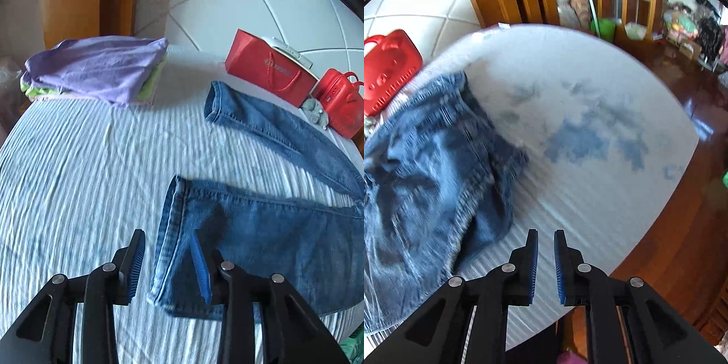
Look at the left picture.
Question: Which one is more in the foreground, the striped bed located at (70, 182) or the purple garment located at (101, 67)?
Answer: striped bed

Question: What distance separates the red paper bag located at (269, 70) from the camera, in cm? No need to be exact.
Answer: 36

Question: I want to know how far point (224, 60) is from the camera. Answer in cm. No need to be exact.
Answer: 48

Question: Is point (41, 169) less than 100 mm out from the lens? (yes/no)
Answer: No.

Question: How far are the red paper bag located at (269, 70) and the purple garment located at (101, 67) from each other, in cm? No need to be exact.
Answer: 42

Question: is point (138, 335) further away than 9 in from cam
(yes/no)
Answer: No.

